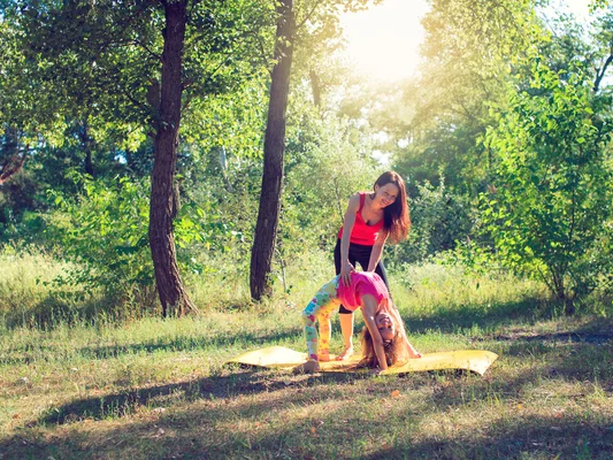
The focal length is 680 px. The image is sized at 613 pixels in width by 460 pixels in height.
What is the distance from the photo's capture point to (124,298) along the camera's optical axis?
11.9 m

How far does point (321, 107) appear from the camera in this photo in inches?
1363

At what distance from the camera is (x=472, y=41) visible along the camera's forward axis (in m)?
12.9

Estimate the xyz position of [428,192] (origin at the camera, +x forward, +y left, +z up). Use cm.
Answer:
(2075, -374, 115)

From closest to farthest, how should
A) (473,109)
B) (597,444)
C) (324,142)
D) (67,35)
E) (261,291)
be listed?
(597,444), (67,35), (261,291), (324,142), (473,109)

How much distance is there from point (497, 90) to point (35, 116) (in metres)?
23.9

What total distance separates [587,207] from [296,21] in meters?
6.31

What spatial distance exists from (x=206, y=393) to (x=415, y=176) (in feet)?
129

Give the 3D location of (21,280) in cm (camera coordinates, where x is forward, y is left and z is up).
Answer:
(1337, 559, -98)

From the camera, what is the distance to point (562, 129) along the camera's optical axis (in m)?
10.0

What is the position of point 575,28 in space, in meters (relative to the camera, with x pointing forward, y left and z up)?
(32.48, -12.97, 9.73)

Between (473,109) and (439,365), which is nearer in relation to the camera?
(439,365)

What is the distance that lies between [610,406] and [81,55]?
8.84 metres

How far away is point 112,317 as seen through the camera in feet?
35.3

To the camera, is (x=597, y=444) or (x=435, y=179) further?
(x=435, y=179)

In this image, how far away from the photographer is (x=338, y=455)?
427 centimetres

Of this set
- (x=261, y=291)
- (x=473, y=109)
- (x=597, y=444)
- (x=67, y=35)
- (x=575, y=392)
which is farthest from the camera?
(x=473, y=109)

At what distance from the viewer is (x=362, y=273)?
21.5 ft

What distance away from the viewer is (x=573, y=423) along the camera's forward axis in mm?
4685

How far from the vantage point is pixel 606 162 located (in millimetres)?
10162

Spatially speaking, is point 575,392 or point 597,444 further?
point 575,392

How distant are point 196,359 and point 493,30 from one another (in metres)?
8.35

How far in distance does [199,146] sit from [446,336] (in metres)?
8.85
